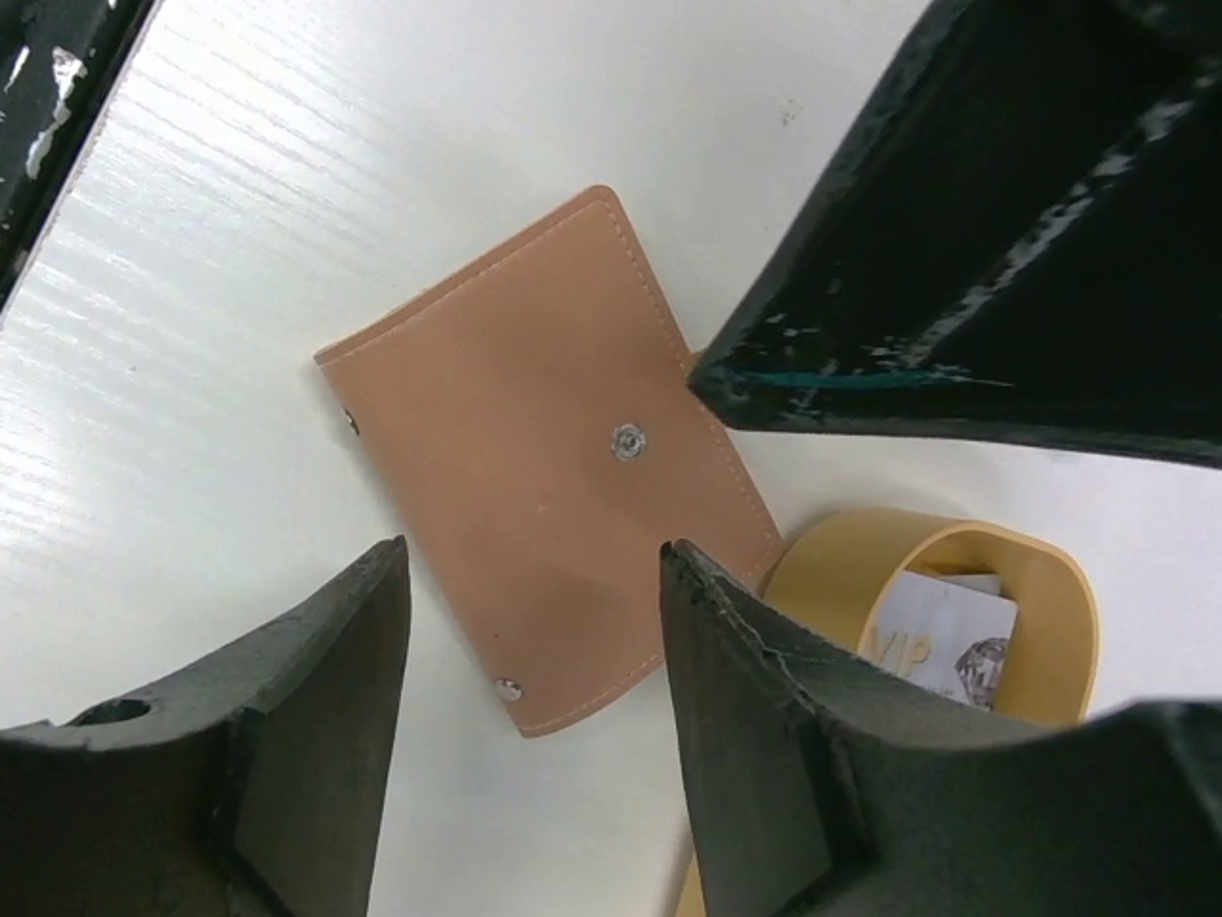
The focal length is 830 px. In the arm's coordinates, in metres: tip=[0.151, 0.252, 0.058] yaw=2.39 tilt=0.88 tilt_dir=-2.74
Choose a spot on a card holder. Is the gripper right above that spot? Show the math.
Card holder: pixel (548, 449)
Spot straight below the gripper: (472, 527)
Offset right in the image: about 0.017 m
Offset up in the image: about 0.016 m
Image right, in the arm's axes = (cos(yaw), sin(yaw)) = (cos(2.39), sin(2.39)) = (-0.731, 0.683)
Image up, in the arm's axes = (-sin(yaw), cos(yaw)) = (-0.683, -0.731)
Move = offset right * image right + offset up * image up = 0.017 * (-0.731, 0.683) + 0.016 * (-0.683, -0.731) = (-0.023, 0.000) m
New position = tip + move = (0.151, 0.252) + (-0.023, 0.000) = (0.128, 0.252) m
Distance to move = sqrt((-0.023)^2 + 0.000^2) = 0.023 m
Lined up (within 0.02 m)? 0.023 >= 0.02, so no
